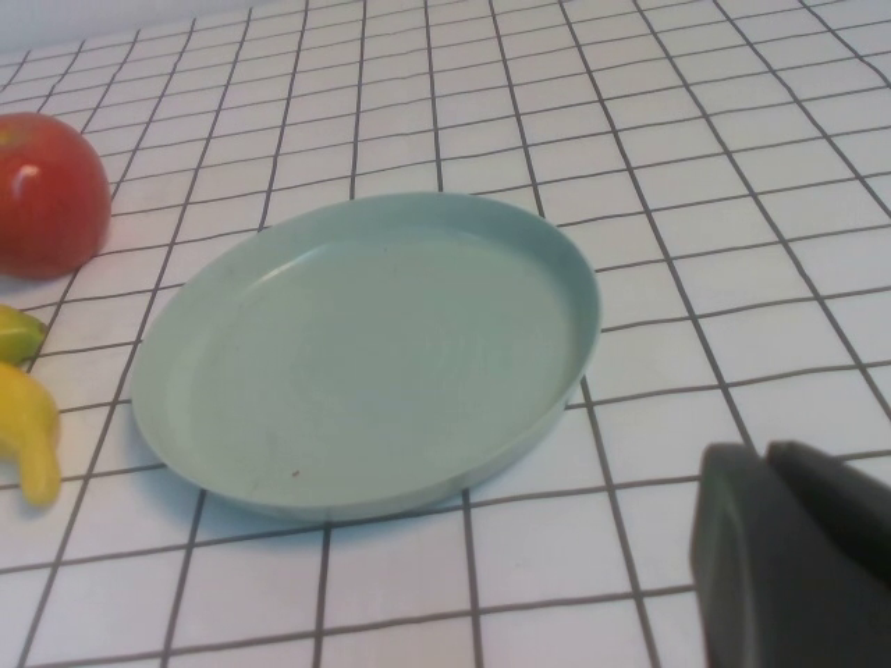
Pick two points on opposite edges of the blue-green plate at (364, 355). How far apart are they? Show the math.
Physical size ≈ 19.7 cm
Edges: (135, 416), (601, 300)
Apparent size = sqrt((601 - 135)^2 + (416 - 300)^2) = 480 px
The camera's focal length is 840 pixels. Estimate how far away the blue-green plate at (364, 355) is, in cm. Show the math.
Depth = focal length * physical size / apparent size = 840 * 19.7 / 480 = 34.5 cm
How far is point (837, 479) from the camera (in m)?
0.104
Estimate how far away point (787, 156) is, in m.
0.449
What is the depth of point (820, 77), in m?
0.507
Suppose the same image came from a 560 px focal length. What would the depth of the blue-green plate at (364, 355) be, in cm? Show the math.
Depth = focal length * physical size / apparent size = 560 * 19.7 / 480 = 23.0 cm
